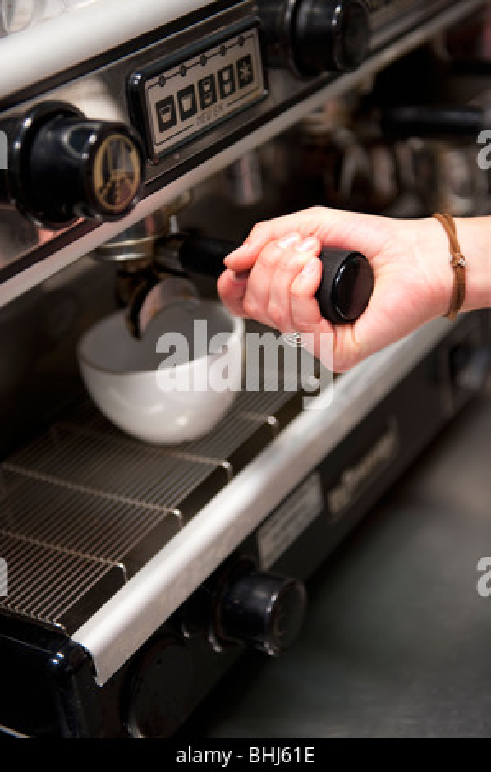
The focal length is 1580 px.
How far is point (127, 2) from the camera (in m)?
0.85
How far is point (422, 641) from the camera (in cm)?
106.8
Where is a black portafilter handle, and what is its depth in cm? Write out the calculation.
Location: (332, 288)
Opposite edges: (179, 248), (371, 291)
Apparent size = √((371 − 179)² + (291 − 248)²) = 197 px
True size ≈ 11.0 cm
Distance from the camera = focal length × true size / apparent size = 1580 × 11.0 / 197 = 88.2 cm
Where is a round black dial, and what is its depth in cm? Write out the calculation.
Location: (74, 166)
Opposite edges: (13, 155), (142, 181)
Apparent size = √((142 − 13)² + (181 − 155)²) = 132 px
True size ≈ 6.5 cm
Distance from the camera = focal length × true size / apparent size = 1580 × 6.5 / 132 = 77.8 cm
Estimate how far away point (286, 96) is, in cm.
97.7
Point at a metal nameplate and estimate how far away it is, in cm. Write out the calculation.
Location: (199, 91)
Opposite edges: (143, 127), (260, 51)
Apparent size = √((260 − 143)² + (127 − 51)²) = 140 px
True size ≈ 7.8 cm
Distance from the camera = focal length × true size / apparent size = 1580 × 7.8 / 140 = 88.0 cm
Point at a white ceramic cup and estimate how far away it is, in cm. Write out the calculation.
Location: (166, 372)
Opposite edges: (87, 388), (242, 353)
Apparent size = √((242 − 87)² + (388 − 353)²) = 159 px
True size ≈ 10.1 cm
Distance from the camera = focal length × true size / apparent size = 1580 × 10.1 / 159 = 100.4 cm
